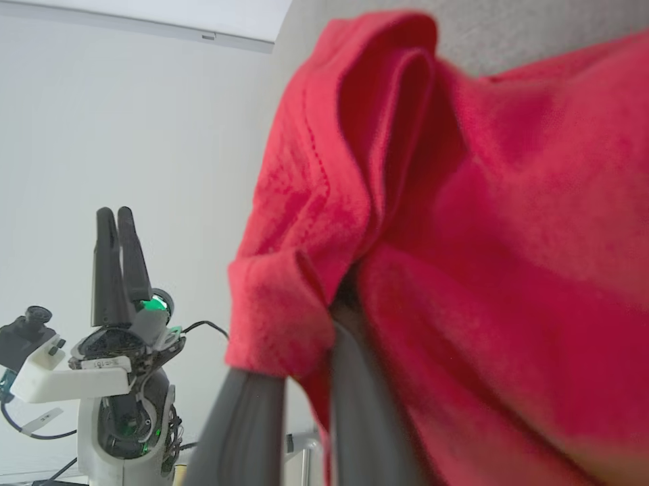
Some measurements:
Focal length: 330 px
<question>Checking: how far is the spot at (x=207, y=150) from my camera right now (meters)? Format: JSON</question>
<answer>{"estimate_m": 0.724}</answer>
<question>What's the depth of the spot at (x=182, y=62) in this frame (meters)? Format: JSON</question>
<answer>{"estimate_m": 0.692}</answer>
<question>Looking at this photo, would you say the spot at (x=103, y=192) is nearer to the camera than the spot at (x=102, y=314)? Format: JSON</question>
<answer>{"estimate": false}</answer>
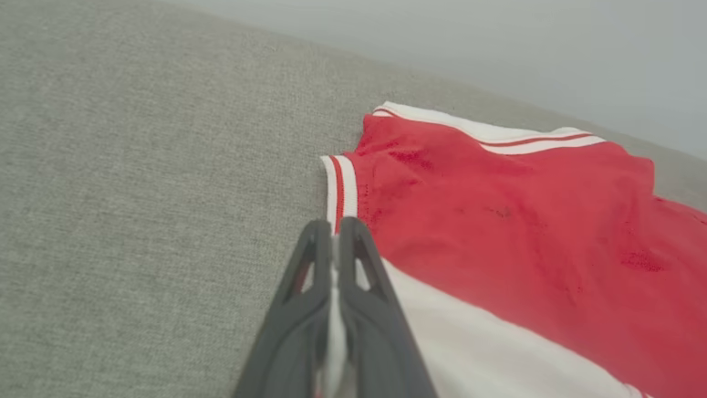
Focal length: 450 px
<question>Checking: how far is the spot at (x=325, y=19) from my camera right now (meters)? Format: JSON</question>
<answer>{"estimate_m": 0.513}</answer>
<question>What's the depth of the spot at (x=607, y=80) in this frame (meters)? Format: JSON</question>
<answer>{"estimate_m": 0.564}</answer>
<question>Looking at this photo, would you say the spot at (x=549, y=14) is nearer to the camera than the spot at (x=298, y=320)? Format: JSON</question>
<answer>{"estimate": false}</answer>
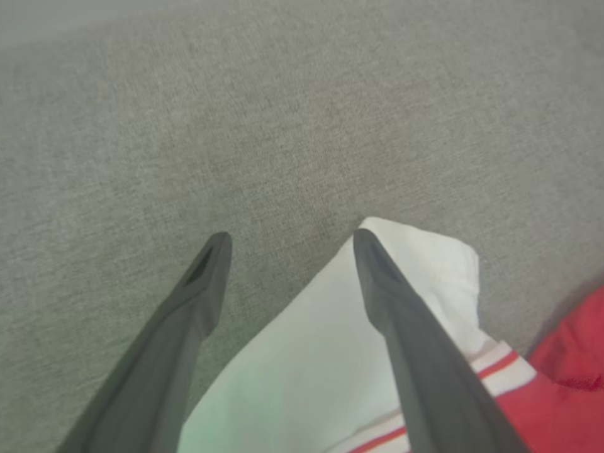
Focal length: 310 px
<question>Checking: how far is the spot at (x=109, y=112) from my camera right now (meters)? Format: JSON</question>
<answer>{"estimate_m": 0.149}</answer>
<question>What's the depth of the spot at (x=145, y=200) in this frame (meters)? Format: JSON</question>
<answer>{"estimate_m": 0.141}</answer>
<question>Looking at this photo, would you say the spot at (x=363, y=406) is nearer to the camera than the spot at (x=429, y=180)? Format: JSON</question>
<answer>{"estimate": true}</answer>
